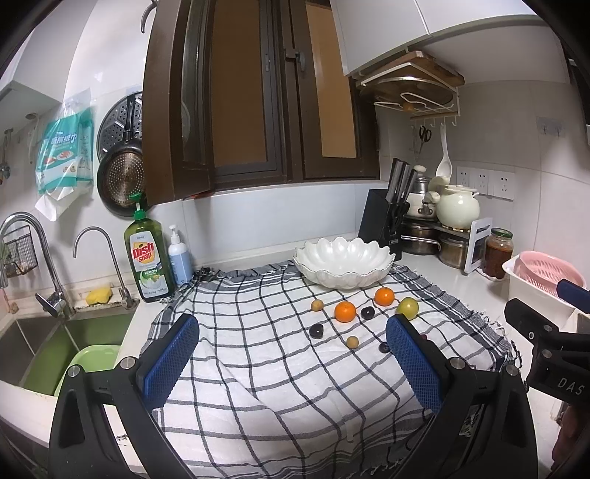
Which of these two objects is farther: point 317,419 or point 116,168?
point 116,168

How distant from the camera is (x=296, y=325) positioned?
1.449ft

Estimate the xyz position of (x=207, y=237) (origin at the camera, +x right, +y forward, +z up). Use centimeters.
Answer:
(-26.3, 66.3, 4.2)

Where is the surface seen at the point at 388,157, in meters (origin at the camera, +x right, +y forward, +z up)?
(0.397, 0.823, 0.384)

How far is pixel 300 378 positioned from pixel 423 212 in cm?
67.7

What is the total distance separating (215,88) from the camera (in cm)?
65.3

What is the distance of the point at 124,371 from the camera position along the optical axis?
5.9cm

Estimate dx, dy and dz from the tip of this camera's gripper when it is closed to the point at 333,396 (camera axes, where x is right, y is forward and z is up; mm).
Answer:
(58, 139, -172)

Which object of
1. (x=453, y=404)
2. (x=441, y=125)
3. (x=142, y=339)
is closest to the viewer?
(x=453, y=404)

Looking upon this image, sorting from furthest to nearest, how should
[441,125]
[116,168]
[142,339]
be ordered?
[441,125] > [116,168] > [142,339]

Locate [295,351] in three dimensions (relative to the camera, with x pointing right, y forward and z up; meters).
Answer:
(0.005, 0.369, -0.176)

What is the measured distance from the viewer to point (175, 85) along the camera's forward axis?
11.99 inches

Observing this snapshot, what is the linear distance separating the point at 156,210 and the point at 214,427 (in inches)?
23.19

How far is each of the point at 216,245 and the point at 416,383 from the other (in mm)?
678

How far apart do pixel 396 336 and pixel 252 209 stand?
0.639 metres

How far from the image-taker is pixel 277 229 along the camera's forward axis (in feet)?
2.427

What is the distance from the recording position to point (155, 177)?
1.088 feet

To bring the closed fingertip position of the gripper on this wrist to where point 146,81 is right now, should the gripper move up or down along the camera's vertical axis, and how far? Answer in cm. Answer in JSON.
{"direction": "up", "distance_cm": 34.8}

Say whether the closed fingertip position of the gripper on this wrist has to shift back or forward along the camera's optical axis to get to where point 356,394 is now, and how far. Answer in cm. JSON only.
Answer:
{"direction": "forward", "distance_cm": 13.7}

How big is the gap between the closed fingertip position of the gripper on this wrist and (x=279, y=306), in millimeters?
394

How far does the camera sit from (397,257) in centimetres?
70.6

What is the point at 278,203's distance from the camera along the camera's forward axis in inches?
28.10

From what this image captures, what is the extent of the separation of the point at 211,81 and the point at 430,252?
3.411 feet

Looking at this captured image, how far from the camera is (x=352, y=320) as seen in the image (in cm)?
43.9

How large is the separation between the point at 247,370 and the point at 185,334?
0.282 meters

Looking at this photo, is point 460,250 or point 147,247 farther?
point 460,250

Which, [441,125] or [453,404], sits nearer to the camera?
[453,404]
